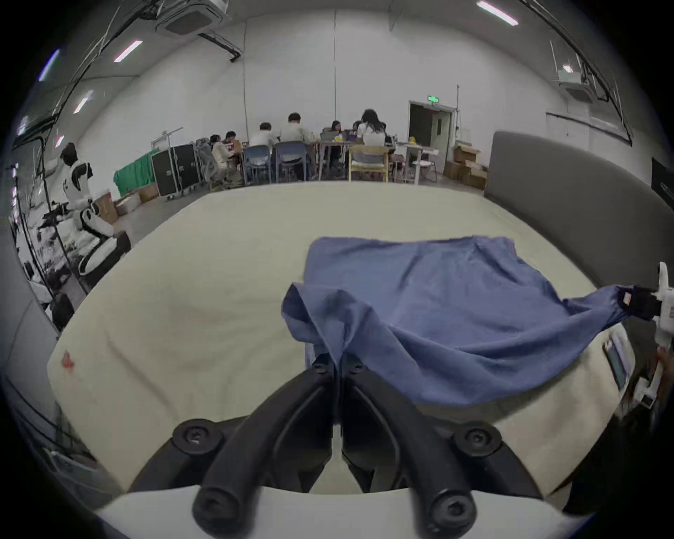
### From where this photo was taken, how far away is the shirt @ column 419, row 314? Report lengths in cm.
27.2 cm

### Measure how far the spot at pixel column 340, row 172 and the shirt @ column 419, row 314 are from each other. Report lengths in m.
4.415 m

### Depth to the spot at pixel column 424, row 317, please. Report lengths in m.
0.266 m

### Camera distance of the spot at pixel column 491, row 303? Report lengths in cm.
27.9 cm

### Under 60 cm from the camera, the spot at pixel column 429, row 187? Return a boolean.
False

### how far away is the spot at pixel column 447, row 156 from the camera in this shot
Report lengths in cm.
509.1 cm

